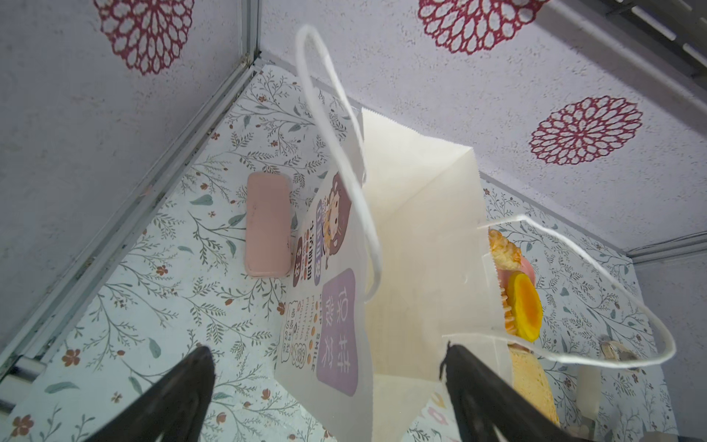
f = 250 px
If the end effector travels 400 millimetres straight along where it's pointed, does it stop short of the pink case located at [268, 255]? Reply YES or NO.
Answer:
NO
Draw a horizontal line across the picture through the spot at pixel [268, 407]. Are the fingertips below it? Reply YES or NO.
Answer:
NO
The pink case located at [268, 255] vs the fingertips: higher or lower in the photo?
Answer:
higher
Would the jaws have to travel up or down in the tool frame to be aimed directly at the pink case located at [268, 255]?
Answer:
down
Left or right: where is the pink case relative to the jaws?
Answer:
left
